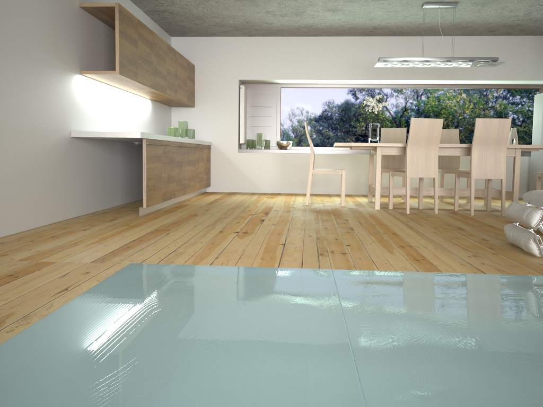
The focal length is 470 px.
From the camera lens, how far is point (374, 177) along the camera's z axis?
7.38 m

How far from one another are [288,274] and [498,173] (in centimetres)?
347

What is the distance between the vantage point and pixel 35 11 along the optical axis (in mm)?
3707

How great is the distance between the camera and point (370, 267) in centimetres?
258

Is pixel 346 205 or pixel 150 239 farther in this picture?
pixel 346 205

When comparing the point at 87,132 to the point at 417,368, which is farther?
the point at 87,132

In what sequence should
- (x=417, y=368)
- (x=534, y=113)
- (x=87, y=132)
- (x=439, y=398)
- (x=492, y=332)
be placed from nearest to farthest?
(x=439, y=398), (x=417, y=368), (x=492, y=332), (x=87, y=132), (x=534, y=113)

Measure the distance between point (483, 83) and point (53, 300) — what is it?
734cm

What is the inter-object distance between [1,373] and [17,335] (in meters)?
0.29

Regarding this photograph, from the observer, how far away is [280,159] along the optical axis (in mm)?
7464

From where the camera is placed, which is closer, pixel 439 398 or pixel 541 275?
pixel 439 398

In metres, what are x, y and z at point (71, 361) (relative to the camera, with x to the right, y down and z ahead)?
(-0.58, 0.50, 1.37)

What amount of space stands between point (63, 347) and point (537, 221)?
2654 mm

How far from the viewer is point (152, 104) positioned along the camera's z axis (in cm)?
658

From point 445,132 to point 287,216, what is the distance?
11.0ft

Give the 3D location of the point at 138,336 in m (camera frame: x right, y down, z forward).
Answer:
(-0.44, 0.49, 1.57)

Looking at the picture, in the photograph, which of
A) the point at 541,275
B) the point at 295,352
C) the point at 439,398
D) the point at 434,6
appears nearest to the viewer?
the point at 439,398

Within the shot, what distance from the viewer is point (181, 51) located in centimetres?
745

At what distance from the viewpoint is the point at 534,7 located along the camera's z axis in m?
5.73

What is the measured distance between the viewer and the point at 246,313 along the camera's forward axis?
70.8 inches

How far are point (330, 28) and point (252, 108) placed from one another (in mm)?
1819

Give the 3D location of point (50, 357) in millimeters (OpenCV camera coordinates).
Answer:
(-655, 499, 1391)

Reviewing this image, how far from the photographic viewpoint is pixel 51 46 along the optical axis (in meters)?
3.95
